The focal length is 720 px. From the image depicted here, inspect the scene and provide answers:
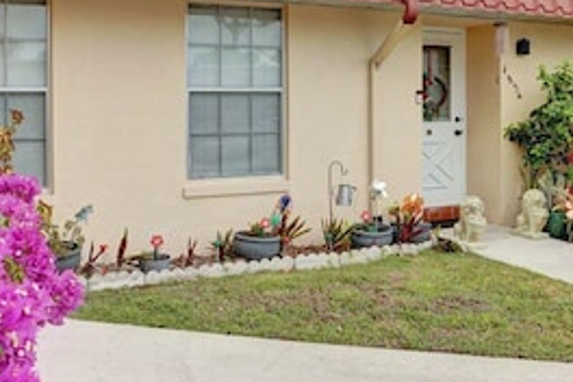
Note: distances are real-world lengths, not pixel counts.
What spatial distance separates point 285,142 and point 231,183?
2.31 feet

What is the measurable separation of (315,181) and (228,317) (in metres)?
2.64

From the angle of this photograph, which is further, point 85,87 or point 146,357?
point 85,87

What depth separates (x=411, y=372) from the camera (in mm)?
4198

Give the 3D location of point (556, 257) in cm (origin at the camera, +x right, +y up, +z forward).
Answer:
(268, -66, 692)

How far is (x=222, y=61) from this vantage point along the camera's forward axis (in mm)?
7211

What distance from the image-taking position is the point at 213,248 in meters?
7.21

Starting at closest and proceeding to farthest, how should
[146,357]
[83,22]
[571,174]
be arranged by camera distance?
[146,357]
[83,22]
[571,174]

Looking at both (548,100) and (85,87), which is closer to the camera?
(85,87)

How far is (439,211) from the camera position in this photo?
342 inches

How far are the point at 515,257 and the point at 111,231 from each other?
3.82m

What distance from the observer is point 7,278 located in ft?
7.51

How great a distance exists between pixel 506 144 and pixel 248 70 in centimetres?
330

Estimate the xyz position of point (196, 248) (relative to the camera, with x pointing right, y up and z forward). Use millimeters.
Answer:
(-832, -530, 7194)

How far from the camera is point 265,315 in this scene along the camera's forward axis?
5275 millimetres

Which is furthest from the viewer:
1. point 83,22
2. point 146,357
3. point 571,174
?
point 571,174

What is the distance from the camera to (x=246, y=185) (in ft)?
24.0

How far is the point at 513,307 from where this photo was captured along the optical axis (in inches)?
209

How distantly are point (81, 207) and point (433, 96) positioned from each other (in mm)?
4285

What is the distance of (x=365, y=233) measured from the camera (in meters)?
7.40

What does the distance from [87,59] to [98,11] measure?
44 cm

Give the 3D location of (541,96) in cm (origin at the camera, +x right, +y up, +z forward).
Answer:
(319, 117, 858)

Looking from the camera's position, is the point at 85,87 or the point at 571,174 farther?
the point at 571,174
